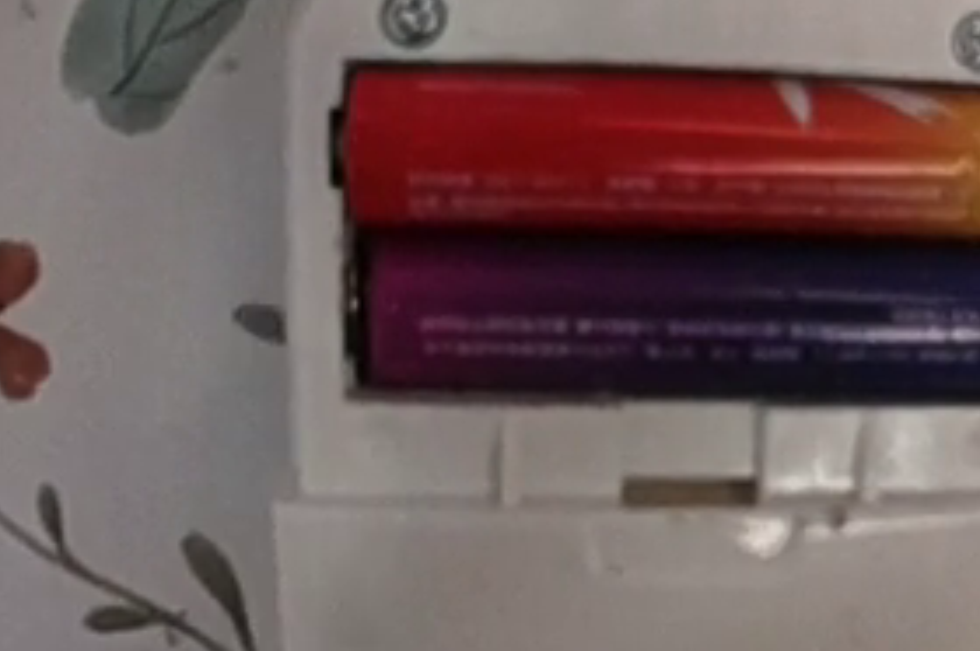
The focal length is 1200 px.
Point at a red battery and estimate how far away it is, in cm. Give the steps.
Pixel: (442, 145)
Opposite edges: (684, 229), (687, 75)
Size in pixels = √((687 - 684)² + (229 - 75)²) = 154 px
Actual size ≈ 1.0 cm
Depth = focal length × actual size / size in pixels = 1200 × 1.0 / 154 = 7.8 cm
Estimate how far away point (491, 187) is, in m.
0.076
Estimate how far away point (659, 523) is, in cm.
7.8
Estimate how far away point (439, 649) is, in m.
0.078
